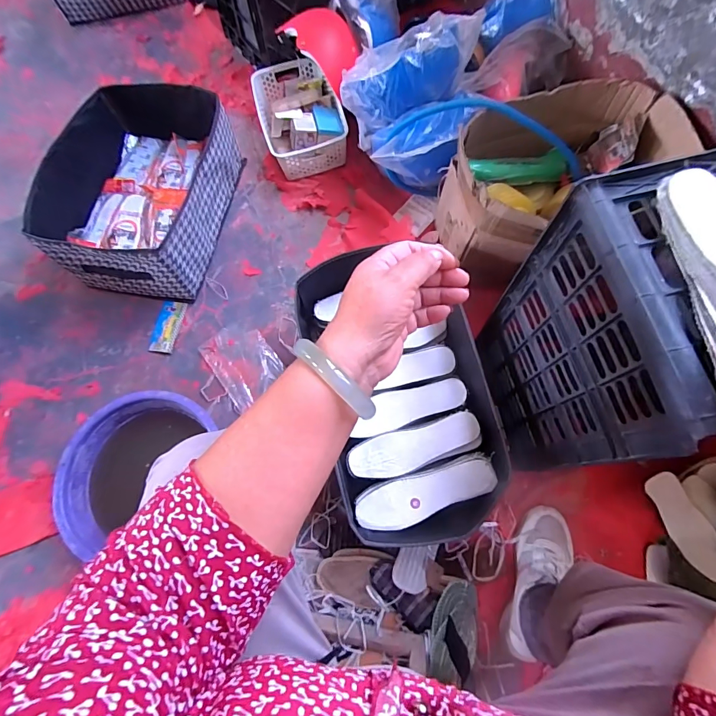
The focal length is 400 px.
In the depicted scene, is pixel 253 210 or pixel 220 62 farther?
pixel 220 62

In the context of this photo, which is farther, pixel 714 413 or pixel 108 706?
pixel 714 413

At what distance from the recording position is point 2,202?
1.02 m

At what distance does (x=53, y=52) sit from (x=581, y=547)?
192.2 cm

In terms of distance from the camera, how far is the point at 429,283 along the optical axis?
33.3 centimetres

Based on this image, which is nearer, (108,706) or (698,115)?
(108,706)

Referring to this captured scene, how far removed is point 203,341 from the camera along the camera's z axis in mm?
865

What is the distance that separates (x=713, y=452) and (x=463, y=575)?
0.50m

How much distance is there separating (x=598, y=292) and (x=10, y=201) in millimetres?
1342

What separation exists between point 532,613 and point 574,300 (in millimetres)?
468

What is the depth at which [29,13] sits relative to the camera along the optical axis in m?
1.30

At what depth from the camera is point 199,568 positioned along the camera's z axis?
23.7cm

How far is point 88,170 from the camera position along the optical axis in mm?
904

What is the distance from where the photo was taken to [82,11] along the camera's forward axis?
1.20 meters

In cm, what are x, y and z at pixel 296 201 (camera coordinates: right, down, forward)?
(-15.3, -38.9, 98.5)

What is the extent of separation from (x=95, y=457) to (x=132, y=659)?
2.160 feet

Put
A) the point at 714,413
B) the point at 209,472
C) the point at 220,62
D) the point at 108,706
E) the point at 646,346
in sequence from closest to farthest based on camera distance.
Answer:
the point at 108,706 → the point at 209,472 → the point at 714,413 → the point at 646,346 → the point at 220,62

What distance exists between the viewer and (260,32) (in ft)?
3.25

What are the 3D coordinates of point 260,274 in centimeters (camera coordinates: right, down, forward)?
(-22.8, -19.5, 92.3)

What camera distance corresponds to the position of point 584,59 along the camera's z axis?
858 mm

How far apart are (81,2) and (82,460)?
4.516ft

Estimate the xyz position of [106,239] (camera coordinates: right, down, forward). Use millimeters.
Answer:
(-562, -264, 884)

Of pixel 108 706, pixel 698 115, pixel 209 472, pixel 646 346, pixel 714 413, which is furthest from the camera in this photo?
pixel 698 115
